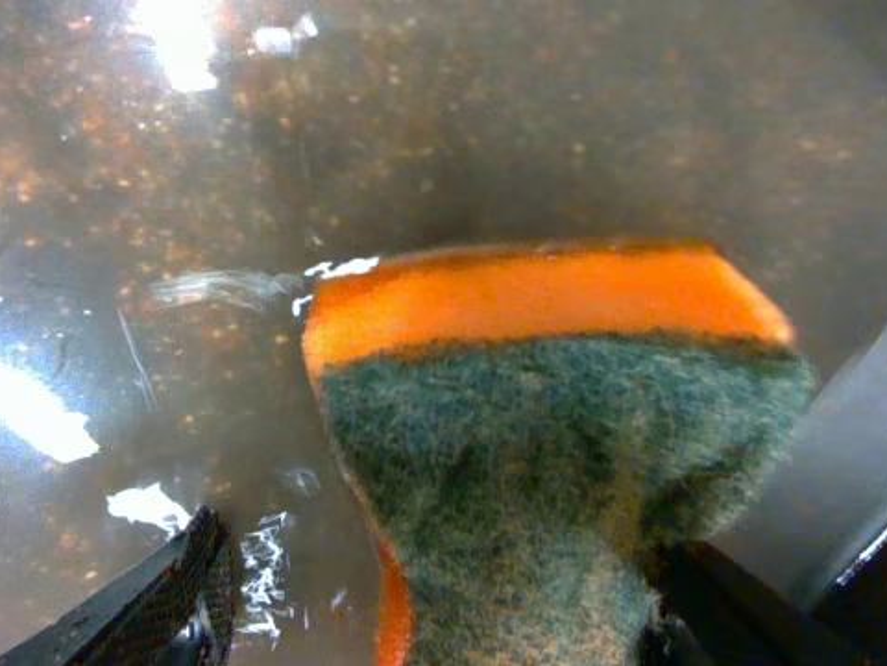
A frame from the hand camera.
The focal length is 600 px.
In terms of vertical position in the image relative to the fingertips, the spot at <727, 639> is further down.
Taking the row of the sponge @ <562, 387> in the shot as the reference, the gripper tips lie below it.
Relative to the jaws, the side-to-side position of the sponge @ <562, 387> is 1.5 cm to the right.
